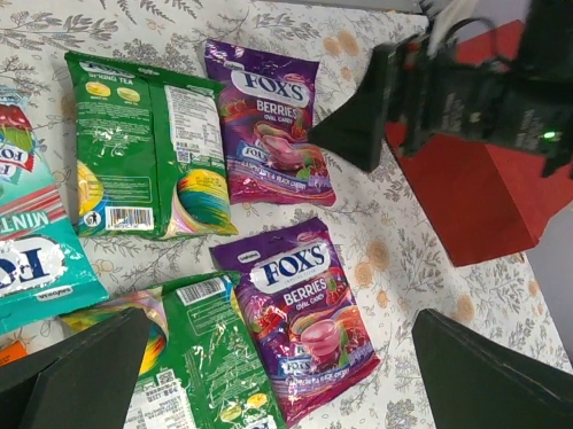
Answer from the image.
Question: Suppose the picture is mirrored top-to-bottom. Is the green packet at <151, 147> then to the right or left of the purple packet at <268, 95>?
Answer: Left.

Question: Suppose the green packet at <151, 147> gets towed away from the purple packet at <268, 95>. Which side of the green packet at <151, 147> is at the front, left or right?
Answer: Left.

